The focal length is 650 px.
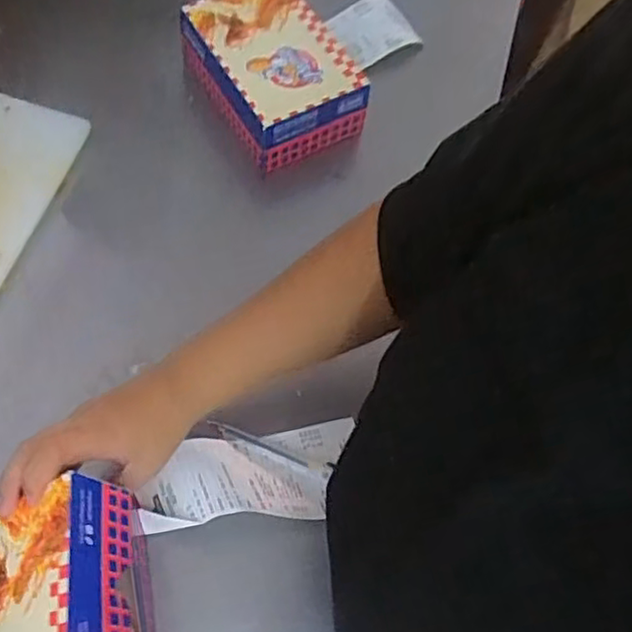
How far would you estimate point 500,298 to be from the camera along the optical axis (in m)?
0.41

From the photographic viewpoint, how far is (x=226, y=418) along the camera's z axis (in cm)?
51.8

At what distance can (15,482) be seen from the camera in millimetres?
392

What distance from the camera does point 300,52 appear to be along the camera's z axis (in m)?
0.67

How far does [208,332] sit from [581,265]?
0.23m

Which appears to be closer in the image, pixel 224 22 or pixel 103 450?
pixel 103 450

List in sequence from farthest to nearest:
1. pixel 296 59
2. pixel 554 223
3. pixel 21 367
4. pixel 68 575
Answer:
pixel 296 59 > pixel 21 367 > pixel 554 223 > pixel 68 575

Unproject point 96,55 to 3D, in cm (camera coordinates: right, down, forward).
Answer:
(-30.1, -34.0, 92.2)

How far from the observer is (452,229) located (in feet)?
1.34

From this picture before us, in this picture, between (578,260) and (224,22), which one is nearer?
(578,260)

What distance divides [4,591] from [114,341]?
245 millimetres

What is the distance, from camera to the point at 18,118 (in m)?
0.64

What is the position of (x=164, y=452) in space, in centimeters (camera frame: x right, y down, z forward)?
(-10.7, 9.6, 44.0)

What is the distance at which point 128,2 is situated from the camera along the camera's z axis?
86.0 centimetres

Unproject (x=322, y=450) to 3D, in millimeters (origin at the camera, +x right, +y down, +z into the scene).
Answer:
(4, 110, 518)

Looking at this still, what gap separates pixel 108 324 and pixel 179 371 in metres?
0.16

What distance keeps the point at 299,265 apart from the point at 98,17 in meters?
0.60

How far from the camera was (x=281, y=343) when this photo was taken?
0.45 meters

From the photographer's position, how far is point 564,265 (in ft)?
1.32

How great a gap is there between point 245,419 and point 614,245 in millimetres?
276

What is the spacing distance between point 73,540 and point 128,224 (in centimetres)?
36.0

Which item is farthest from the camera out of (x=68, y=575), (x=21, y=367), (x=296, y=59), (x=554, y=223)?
(x=296, y=59)
